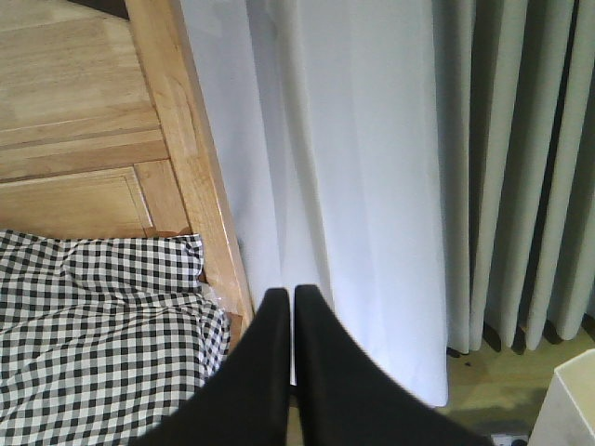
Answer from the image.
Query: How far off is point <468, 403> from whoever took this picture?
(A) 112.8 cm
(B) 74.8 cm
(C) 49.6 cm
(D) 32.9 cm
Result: (A)
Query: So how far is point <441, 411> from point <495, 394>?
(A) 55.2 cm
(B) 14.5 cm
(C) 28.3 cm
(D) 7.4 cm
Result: (B)
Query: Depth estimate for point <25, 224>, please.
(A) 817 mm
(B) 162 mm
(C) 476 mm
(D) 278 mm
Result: (A)
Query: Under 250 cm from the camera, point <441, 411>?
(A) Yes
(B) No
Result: (A)
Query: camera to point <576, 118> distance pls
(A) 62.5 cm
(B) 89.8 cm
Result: (B)
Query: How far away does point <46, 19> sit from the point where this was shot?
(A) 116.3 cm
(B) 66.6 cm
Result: (B)
